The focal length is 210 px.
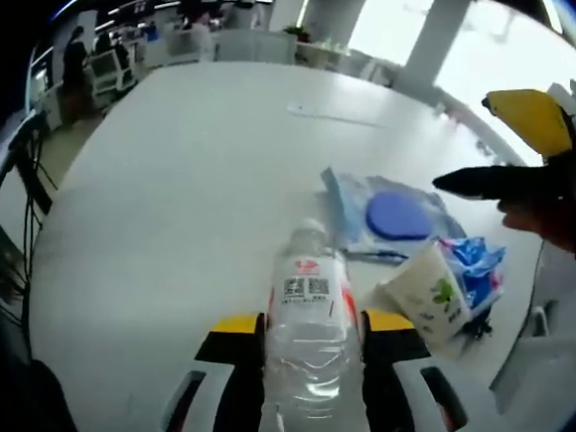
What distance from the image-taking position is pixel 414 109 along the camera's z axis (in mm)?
786

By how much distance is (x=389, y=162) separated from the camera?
1.170ft

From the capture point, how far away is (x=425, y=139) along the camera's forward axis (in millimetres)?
521

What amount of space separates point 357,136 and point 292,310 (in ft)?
1.281

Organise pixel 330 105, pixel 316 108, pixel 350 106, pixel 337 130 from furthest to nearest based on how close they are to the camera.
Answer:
pixel 350 106 > pixel 330 105 > pixel 316 108 > pixel 337 130

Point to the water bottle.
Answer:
(308,327)

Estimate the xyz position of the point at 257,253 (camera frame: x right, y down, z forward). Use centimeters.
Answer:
(-2.9, 3.5, 19.4)

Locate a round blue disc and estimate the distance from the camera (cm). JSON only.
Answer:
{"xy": [398, 216], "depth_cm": 24.5}

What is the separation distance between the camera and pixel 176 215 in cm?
20.4

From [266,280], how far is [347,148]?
0.275m

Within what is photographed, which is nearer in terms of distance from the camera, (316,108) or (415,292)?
(415,292)

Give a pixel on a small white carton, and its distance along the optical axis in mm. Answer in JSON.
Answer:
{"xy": [427, 292], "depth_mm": 136}

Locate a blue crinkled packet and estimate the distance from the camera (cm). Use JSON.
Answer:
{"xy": [478, 267], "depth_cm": 17.3}

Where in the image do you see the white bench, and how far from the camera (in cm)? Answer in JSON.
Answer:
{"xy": [185, 178], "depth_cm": 23.9}

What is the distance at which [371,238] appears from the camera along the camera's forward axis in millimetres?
219

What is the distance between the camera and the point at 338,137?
0.372 meters

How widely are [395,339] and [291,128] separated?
0.359 meters

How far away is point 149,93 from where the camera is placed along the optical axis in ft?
1.355

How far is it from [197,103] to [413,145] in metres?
0.529

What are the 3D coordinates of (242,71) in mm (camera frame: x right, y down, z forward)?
(-169, -509, 603)

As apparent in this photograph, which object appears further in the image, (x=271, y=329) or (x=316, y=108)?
(x=316, y=108)

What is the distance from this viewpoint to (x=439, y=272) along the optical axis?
138mm
